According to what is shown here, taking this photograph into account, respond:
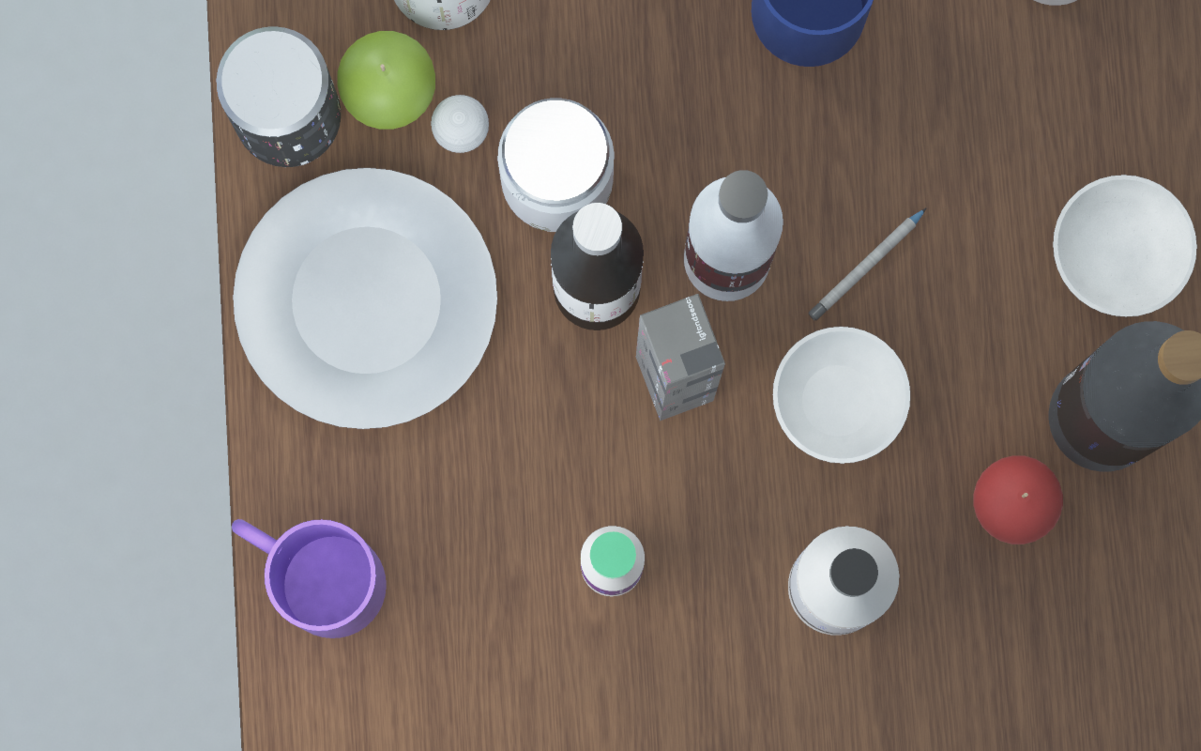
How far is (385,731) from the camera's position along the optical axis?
6.787ft

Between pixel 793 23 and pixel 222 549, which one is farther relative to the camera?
pixel 222 549

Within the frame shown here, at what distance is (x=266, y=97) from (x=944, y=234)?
0.476 meters

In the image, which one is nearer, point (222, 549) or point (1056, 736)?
point (1056, 736)

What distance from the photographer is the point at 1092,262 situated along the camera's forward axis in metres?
2.108

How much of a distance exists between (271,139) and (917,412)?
47.7 cm

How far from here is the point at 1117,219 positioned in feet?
6.930

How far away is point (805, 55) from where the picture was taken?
2099 mm

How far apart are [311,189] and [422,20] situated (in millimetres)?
140

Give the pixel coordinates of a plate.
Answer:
(365,298)

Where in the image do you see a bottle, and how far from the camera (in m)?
[597, 267], 1.931 m

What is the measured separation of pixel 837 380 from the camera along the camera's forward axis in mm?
2097

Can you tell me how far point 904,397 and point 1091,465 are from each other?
0.135m

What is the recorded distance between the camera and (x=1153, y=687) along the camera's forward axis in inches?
81.64

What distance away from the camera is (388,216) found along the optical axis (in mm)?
2107

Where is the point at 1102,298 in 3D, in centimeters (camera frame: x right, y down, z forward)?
(34.4, -5.2, 209.7)

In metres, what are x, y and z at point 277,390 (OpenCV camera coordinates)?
(-0.220, 0.011, 2.085)

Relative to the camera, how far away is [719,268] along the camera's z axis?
1985 mm
